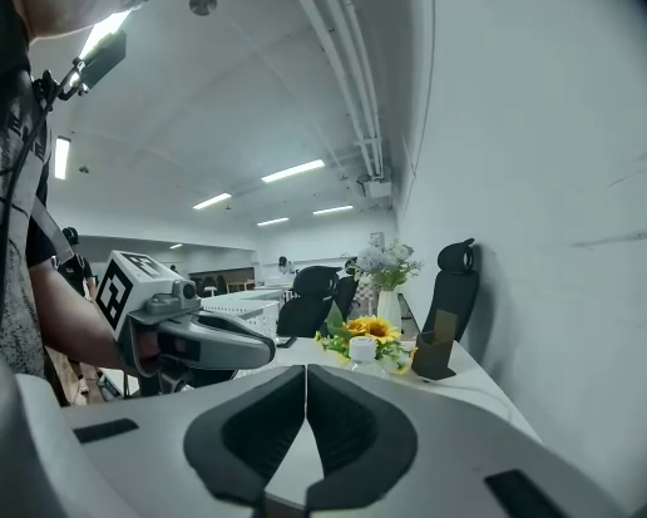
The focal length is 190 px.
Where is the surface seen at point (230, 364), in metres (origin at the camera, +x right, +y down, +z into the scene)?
(-0.073, 0.084, 0.127)

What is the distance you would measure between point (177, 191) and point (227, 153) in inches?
87.06

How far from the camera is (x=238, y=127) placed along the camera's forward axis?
2.818 meters

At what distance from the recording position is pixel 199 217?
16.039 feet

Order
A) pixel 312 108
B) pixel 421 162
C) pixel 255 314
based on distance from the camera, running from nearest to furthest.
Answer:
pixel 255 314 → pixel 421 162 → pixel 312 108

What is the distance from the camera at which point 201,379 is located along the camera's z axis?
16.3cm

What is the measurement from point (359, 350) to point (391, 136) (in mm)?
3912

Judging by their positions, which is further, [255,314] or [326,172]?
[326,172]

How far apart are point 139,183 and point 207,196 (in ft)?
6.410

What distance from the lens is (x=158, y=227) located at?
3.927 meters

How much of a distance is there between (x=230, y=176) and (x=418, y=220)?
4.396 metres

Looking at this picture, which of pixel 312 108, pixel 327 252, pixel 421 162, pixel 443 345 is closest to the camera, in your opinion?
pixel 443 345

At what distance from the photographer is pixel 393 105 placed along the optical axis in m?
2.418

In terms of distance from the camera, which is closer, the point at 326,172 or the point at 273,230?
the point at 326,172

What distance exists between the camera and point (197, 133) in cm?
269.1

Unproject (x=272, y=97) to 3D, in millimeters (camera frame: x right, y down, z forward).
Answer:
(-705, -2459, 2337)

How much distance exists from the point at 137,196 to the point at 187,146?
2242 millimetres

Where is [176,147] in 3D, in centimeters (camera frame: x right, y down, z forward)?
(-283.5, -227.5, 283.5)

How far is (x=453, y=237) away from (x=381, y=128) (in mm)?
2800

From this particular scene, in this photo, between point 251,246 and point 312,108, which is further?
point 251,246

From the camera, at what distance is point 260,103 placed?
7.915 ft

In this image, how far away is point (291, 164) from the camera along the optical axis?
4.302 meters

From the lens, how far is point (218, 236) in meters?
5.305
